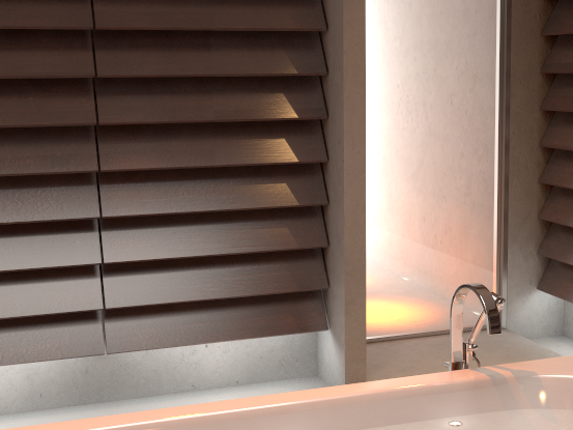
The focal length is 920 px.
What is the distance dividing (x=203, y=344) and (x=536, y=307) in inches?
72.1

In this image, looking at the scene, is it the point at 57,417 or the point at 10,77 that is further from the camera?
the point at 57,417

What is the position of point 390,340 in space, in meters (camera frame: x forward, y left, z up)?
(4.63, -0.52, -0.63)

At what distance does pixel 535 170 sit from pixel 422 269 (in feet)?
2.60

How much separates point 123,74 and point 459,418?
199cm

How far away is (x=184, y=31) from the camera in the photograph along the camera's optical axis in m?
3.84

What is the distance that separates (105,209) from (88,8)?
0.81 metres

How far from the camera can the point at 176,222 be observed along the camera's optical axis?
3917 millimetres

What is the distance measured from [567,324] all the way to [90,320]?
2.53 metres

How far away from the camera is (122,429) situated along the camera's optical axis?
7.37 ft

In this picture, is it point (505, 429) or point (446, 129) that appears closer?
point (505, 429)

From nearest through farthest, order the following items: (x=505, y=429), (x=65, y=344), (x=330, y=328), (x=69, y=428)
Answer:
(x=69, y=428) < (x=505, y=429) < (x=65, y=344) < (x=330, y=328)

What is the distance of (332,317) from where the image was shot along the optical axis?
13.4 feet

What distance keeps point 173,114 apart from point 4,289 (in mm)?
971

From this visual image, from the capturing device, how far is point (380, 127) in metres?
4.46

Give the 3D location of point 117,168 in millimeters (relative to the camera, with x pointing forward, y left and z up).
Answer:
(3733, 682, 189)

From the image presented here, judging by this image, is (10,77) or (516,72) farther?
(516,72)

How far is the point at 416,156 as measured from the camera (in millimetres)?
4536

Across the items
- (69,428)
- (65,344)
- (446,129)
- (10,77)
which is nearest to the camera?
(69,428)

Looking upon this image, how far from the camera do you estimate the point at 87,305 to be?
12.4 ft

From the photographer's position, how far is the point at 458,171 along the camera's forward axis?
4.62 meters

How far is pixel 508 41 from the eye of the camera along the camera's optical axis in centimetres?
457

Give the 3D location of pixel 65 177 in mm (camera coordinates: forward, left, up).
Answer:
(3761, 896, 153)
